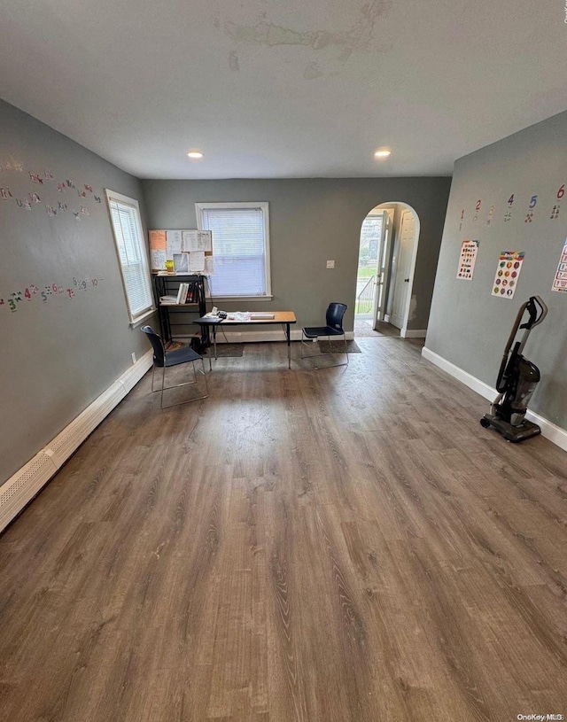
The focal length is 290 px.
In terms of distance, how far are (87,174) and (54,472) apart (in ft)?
8.88

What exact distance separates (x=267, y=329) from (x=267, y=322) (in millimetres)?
1291

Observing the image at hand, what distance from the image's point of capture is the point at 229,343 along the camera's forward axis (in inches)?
198

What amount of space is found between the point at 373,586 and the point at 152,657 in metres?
0.98

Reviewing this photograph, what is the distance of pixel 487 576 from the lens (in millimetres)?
1437

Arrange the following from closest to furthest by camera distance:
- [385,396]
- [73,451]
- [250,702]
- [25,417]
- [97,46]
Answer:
[250,702] < [97,46] < [25,417] < [73,451] < [385,396]

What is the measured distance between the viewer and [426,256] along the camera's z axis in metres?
4.84

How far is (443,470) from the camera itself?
212 cm

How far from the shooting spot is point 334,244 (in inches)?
184

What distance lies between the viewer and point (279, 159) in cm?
335

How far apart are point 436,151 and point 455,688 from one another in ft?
13.6

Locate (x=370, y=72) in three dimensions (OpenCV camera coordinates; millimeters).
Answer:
(494, -1634, 1657)

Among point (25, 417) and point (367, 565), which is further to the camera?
point (25, 417)

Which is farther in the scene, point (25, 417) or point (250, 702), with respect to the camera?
point (25, 417)

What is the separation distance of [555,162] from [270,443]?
3183mm

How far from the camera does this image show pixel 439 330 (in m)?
3.92

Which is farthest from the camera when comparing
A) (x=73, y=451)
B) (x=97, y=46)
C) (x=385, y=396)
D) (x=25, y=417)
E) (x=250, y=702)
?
(x=385, y=396)

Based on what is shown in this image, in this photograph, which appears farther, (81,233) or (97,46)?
(81,233)

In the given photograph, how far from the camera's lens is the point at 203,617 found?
1293mm

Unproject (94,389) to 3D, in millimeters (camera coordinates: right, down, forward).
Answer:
(-1811, 271, 2805)

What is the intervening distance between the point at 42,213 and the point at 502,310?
407 centimetres

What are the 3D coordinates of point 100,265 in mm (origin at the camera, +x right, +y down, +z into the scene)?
(-1887, -987, 3021)

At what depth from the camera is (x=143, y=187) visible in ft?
14.1
